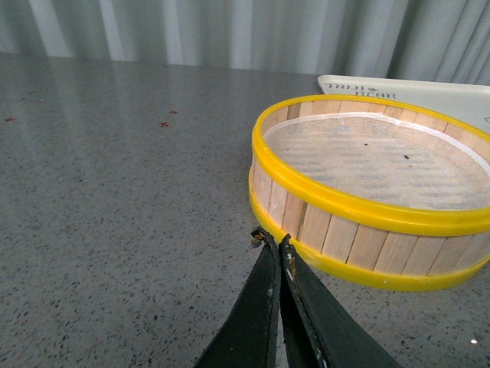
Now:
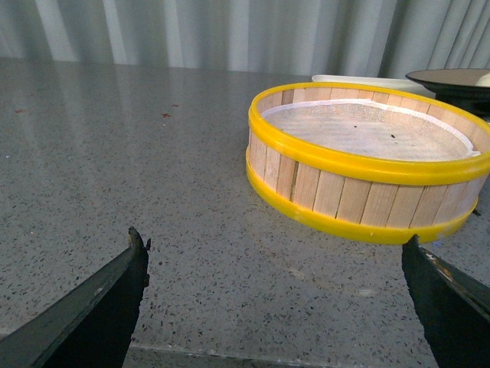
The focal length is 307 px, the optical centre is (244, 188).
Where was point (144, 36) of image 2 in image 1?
[142, 31]
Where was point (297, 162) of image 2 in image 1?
[305, 202]
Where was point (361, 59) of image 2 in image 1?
[370, 57]
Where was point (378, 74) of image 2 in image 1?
[386, 73]
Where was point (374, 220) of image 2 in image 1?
[388, 268]
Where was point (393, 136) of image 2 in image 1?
[406, 156]
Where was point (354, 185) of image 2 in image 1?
[368, 232]
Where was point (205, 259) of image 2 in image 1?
[204, 312]
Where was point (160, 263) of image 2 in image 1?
[155, 317]
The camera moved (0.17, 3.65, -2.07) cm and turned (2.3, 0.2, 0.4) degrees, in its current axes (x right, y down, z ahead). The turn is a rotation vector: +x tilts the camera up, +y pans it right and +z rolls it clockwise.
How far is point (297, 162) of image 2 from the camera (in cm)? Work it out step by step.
Same point in image 1: (305, 202)
Lens distortion: small
With the camera's turn undone = (305, 202) rotated by (-2.3, -0.2, -0.4) degrees = (304, 214)
Shift in y = 214 - 162 = 52 px
Pixels from centre = 214 - 188 = 26 px
Depth = (focal length × move down - pixels from centre × move ahead) / shift = (307 × 3.65 - 26 × (-2.07)) / 52 = (1120.55 - (-53.82)) / 52 = 1174.37 / 52 = 22.6 cm
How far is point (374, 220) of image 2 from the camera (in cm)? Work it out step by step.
Same point in image 1: (388, 268)
Lens distortion: small
With the camera's turn undone = (388, 268) rotated by (-2.3, -0.2, -0.4) degrees = (389, 280)
Shift in y = 280 - 220 = 60 px
Pixels from centre = 280 - 188 = 92 px
Depth = (focal length × move down - pixels from centre × move ahead) / shift = (307 × 3.65 - 92 × (-2.07)) / 60 = (1120.55 - (-190.44)) / 60 = 1310.99 / 60 = 21.8 cm
